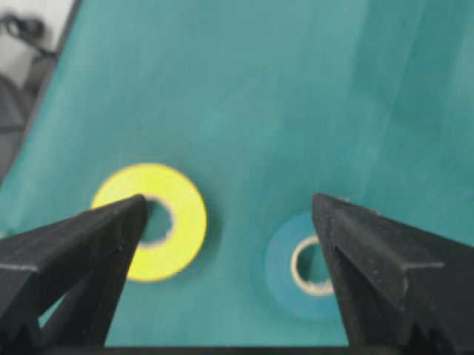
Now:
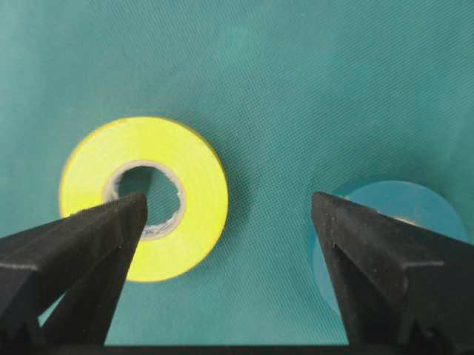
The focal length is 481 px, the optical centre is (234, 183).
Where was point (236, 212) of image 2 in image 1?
[212, 235]
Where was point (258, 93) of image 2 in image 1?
[229, 152]
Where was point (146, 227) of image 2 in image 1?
[147, 245]
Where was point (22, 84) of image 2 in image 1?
[68, 144]
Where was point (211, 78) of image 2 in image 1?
[197, 142]
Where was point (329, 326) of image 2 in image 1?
[281, 325]
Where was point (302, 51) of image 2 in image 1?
[258, 125]
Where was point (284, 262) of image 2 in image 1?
[247, 273]
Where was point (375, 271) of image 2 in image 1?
on the gripper
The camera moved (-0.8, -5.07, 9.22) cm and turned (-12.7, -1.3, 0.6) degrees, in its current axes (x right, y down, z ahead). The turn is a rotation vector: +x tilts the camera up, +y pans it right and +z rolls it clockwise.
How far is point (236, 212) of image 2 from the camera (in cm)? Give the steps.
Same point in image 1: (212, 235)
Lens distortion: small
Without the rotation = (212, 235) rotated by (12.7, 1.3, -0.6) degrees = (223, 128)
Shift in y = 128 - 212 = -84 px
Pixels from centre = 128 - 183 = -55 px
Depth = (focal length * move down - pixels from centre * move ahead) / shift = (481 * (-5.07) - (-55) * 9.22) / (-84) = (-2438.67 - (-507.1)) / (-84) = -1931.57 / (-84) = 23.0 cm
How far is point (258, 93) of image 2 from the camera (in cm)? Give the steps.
Same point in image 1: (229, 152)
Lens distortion: small
Without the rotation = (229, 152) rotated by (12.7, 1.3, -0.6) degrees = (239, 42)
Shift in y = 42 - 93 = -51 px
Pixels from centre = 42 - 183 = -141 px
Depth = (focal length * move down - pixels from centre * move ahead) / shift = (481 * (-5.07) - (-141) * 9.22) / (-51) = (-2438.67 - (-1300.02)) / (-51) = -1138.65 / (-51) = 22.3 cm
